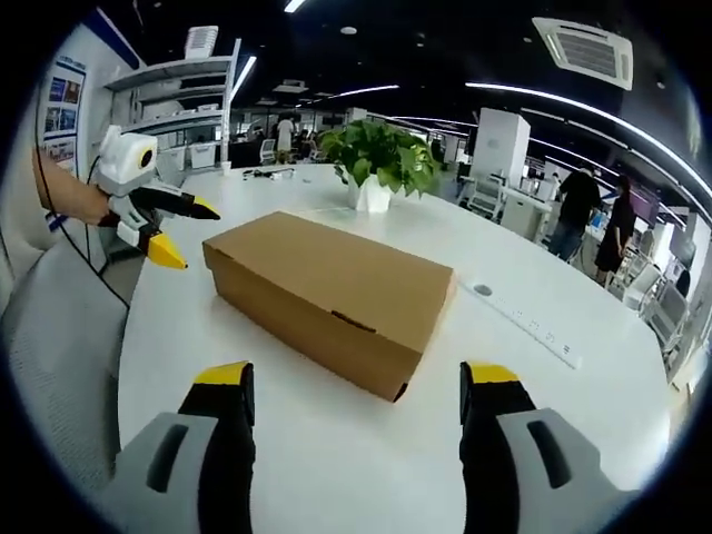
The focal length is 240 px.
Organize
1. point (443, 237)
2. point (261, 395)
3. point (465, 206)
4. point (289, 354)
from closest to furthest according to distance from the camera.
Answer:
point (261, 395) → point (289, 354) → point (443, 237) → point (465, 206)

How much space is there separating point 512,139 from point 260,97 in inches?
261.43

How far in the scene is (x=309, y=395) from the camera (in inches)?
8.05

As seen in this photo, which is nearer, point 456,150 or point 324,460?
point 324,460

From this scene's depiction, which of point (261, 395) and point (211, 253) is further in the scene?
point (211, 253)

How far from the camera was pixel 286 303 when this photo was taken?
21.4 cm

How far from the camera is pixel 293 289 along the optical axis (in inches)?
8.16

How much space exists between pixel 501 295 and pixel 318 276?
1.213ft

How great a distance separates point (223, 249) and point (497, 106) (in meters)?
6.07

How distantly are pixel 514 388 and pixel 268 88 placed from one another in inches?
289.67

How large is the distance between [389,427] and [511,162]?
5696 mm

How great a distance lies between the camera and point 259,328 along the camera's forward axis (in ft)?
0.89

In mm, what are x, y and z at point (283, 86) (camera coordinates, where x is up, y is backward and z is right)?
(4798, -4808, -1978)

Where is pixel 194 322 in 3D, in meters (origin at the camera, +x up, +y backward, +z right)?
(-0.081, -0.257, -0.221)

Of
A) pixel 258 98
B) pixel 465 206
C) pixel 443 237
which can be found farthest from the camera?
pixel 258 98

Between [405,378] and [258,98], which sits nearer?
[405,378]

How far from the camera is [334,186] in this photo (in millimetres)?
1040

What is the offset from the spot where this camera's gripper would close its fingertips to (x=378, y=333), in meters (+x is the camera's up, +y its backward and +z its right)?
(0.002, -0.044, 0.006)

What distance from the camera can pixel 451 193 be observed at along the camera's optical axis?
4514 mm

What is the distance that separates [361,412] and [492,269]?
1.490 ft

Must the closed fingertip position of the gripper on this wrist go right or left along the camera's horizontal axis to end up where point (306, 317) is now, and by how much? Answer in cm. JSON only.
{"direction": "left", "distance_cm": 5.7}

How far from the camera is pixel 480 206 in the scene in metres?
2.83

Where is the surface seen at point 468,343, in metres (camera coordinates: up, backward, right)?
(-0.112, -0.287, 0.157)

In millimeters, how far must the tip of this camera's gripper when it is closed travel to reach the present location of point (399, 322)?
62

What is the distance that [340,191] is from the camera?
956 millimetres

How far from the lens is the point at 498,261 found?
536 millimetres

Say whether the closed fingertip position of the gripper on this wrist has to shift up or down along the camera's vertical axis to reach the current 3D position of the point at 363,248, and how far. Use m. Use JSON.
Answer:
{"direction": "up", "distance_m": 0.073}
